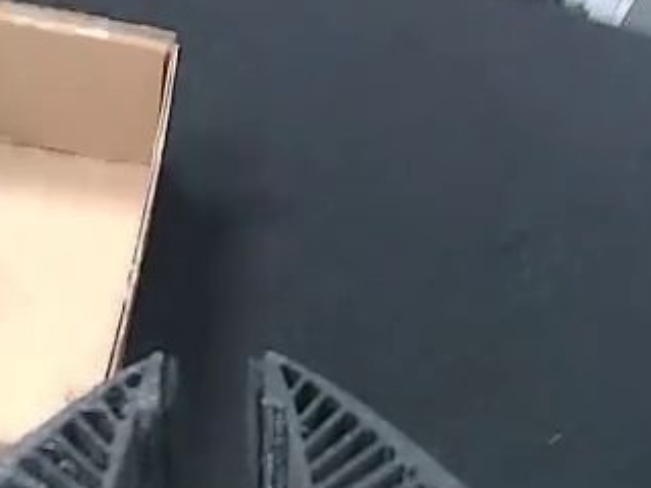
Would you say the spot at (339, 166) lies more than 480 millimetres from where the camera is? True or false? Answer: false
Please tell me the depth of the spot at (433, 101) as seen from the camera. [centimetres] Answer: 37.8 centimetres
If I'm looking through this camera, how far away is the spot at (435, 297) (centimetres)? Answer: 31.4 centimetres
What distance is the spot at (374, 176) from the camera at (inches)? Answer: 13.5 inches
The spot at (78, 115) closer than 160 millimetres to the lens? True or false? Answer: false
